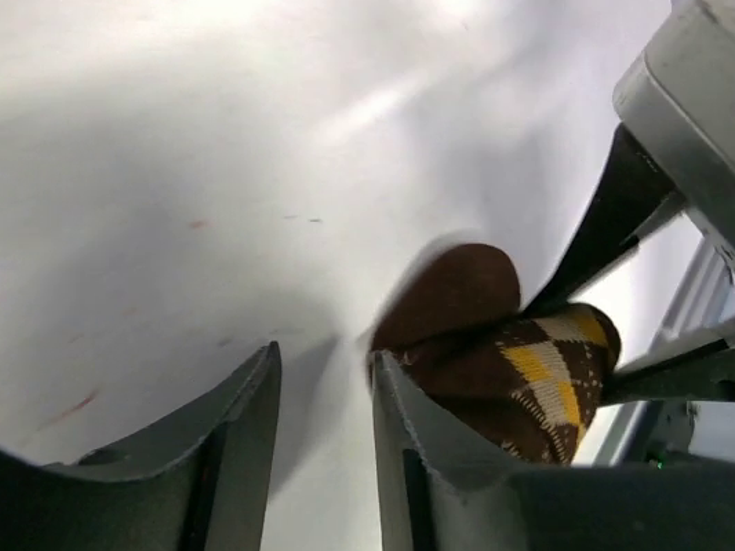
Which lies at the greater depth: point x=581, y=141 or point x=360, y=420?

Point x=581, y=141

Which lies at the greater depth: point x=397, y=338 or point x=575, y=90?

Point x=575, y=90

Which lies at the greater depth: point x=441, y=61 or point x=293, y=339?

Point x=441, y=61

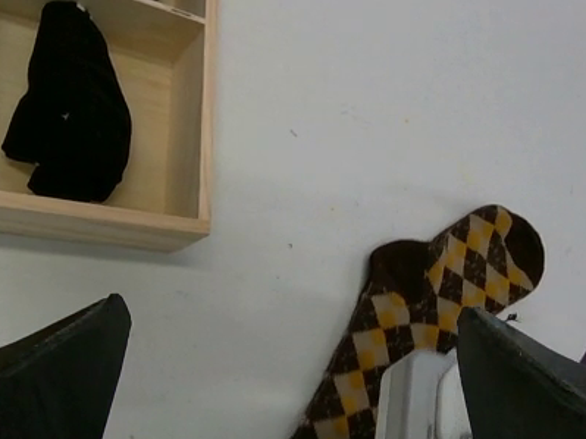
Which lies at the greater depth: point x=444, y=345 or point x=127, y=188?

Point x=444, y=345

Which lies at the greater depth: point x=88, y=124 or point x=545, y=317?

Point x=545, y=317

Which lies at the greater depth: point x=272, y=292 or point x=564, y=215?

Point x=564, y=215

